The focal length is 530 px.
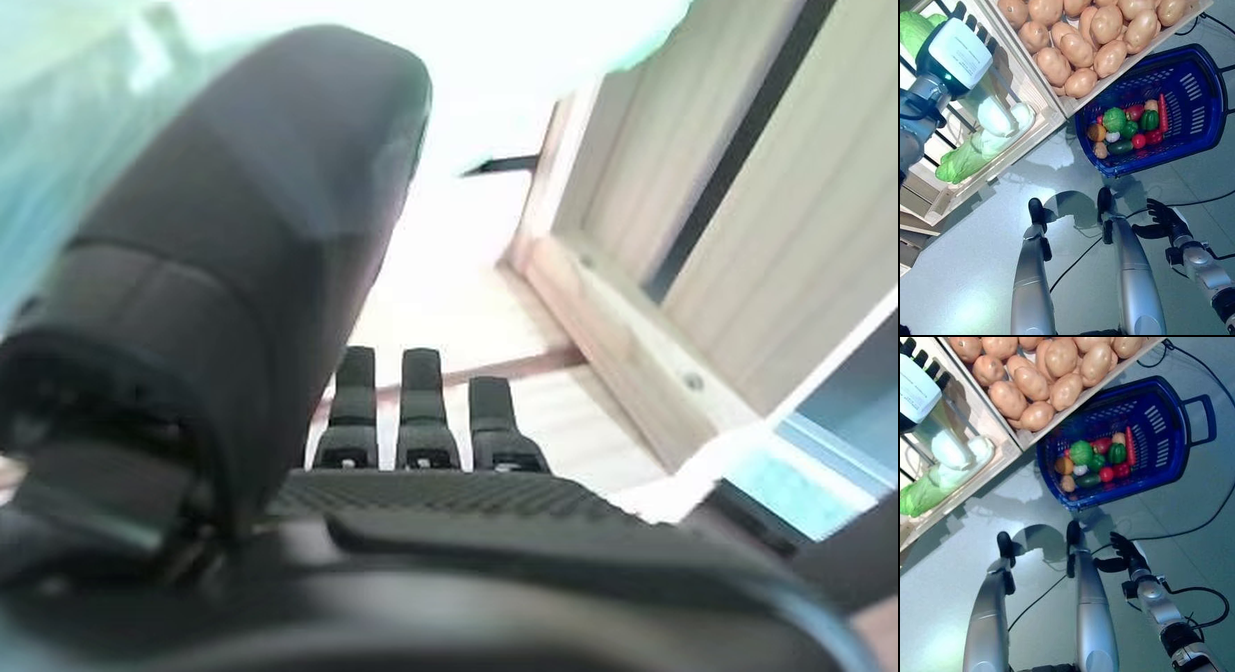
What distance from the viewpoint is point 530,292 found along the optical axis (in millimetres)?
281

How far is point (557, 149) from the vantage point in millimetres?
241

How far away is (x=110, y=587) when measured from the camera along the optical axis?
0.150 feet

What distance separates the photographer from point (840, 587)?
0.24m

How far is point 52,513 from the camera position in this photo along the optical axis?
0.04 metres

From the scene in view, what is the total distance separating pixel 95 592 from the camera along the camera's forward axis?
0.149 ft

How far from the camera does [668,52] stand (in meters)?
0.20

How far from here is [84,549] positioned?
0.143ft

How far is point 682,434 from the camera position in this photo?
0.771ft
